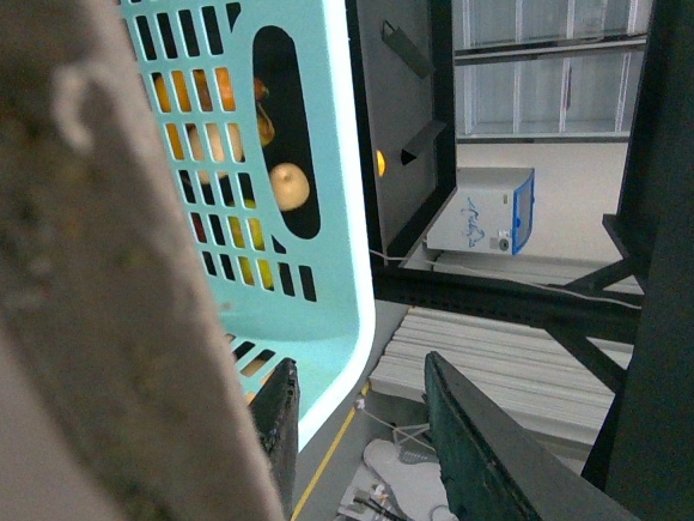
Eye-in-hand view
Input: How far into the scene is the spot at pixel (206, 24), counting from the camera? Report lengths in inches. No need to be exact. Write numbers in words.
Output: ten inches
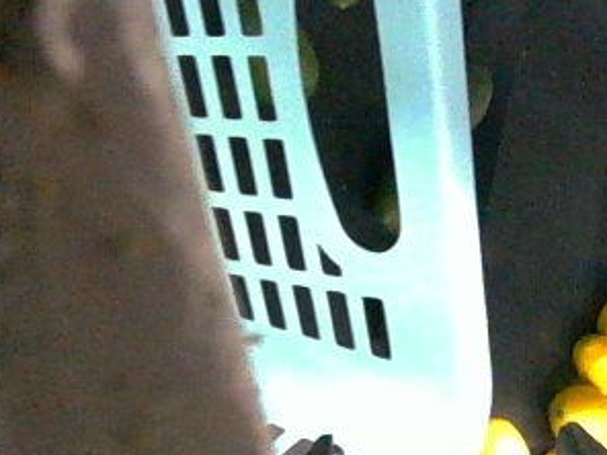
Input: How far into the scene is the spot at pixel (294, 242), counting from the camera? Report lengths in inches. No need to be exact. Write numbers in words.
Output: eleven inches
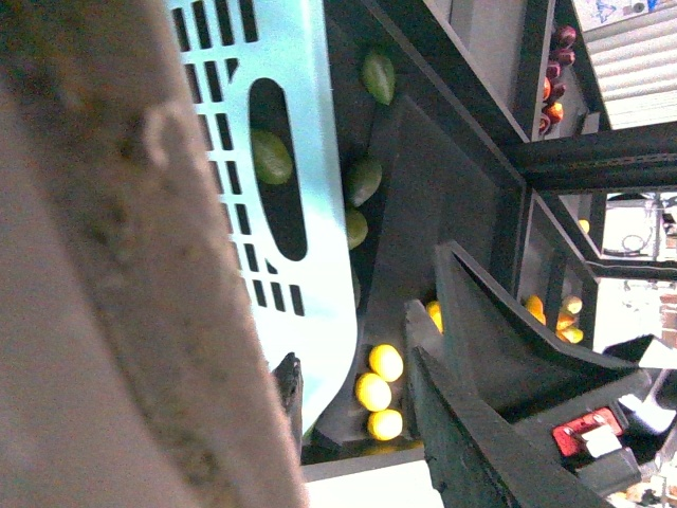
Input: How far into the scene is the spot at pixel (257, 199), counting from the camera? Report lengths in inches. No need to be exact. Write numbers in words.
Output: nine inches
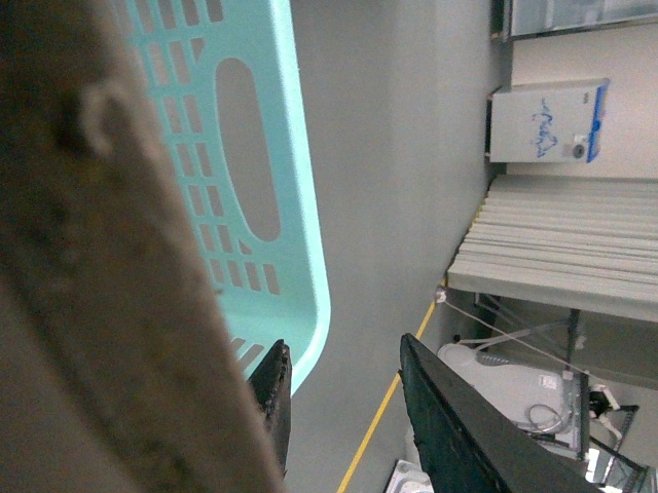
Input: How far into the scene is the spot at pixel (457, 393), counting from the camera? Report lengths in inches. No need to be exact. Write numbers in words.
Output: three inches
